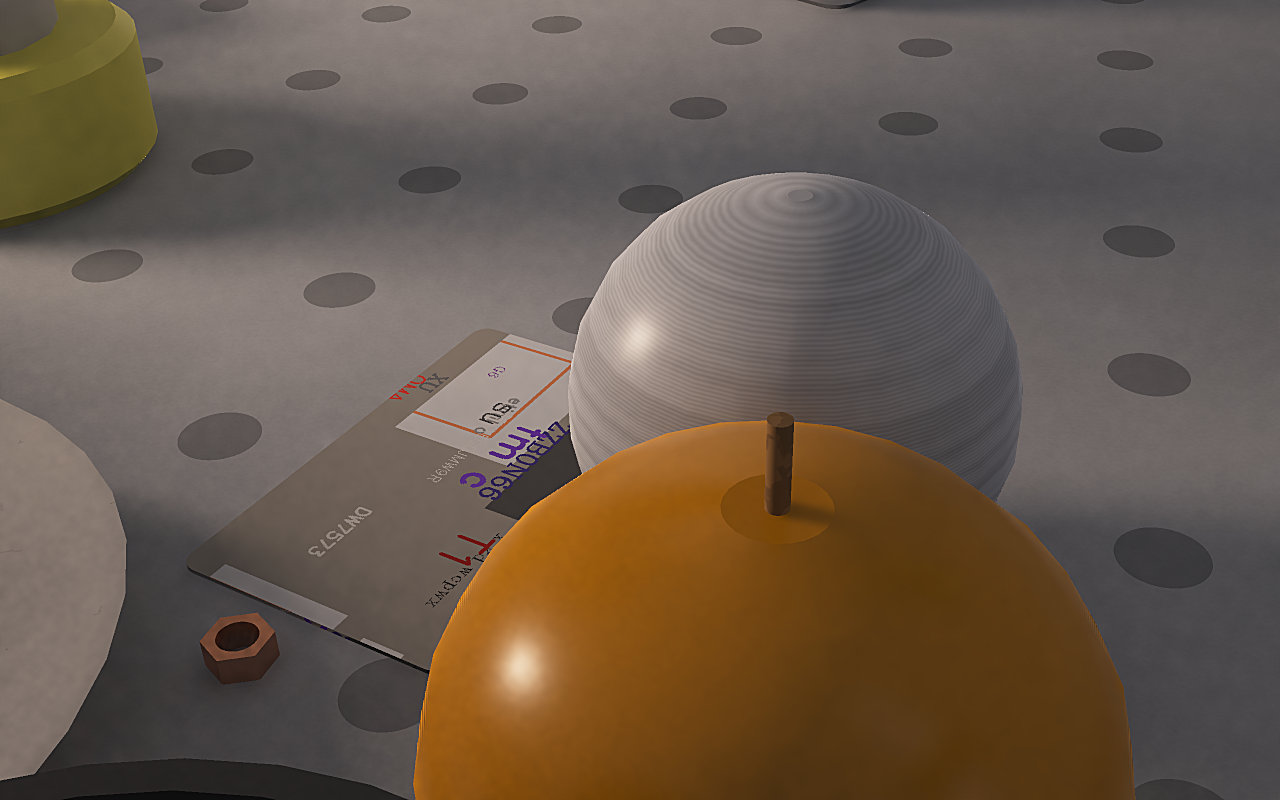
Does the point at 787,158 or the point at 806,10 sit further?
the point at 806,10

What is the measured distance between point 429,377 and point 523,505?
46mm

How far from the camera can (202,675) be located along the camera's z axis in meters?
0.223

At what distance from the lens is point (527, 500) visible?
10.08 inches

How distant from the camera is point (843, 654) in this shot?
0.129 m

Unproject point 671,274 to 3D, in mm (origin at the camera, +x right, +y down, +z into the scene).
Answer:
(4, -17, 200)

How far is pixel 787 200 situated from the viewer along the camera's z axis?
0.202 metres

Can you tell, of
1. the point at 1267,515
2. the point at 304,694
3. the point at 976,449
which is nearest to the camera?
the point at 976,449

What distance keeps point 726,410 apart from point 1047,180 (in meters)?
0.196

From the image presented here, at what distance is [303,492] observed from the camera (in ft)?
0.851

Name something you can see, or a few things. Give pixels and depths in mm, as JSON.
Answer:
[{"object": "nut", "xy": [235, 638], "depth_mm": 227}]

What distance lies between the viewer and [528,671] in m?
0.137

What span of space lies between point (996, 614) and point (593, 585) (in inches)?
1.46

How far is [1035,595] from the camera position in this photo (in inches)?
5.56

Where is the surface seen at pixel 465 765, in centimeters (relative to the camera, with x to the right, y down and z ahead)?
(-1.6, 3.4, 13.9)

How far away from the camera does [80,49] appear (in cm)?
34.7

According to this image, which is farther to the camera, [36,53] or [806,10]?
[806,10]

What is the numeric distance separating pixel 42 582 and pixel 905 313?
132mm
